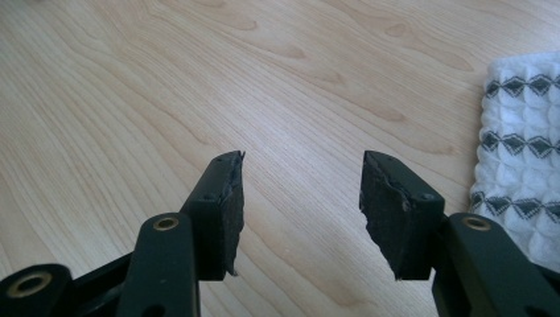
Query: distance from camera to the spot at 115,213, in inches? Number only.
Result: 7.2
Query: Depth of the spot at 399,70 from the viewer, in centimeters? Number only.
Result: 19.2
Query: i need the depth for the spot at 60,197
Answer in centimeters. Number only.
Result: 19.3
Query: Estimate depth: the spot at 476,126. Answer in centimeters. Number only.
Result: 16.9
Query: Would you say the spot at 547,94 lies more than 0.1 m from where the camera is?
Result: yes
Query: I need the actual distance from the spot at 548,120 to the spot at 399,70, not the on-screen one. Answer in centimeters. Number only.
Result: 8.3
